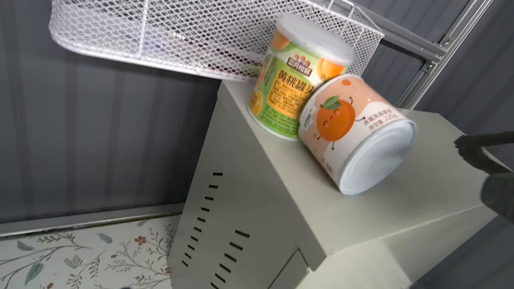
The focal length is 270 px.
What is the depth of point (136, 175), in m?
0.516
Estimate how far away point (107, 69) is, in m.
0.374
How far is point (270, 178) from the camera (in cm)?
22.6
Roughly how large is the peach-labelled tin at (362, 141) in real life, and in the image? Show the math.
Real size ≈ 9.0 cm
Edge pixels: (314, 93), (392, 171)
Apparent size = √((392 − 314)² + (171 − 93)²) = 110 px
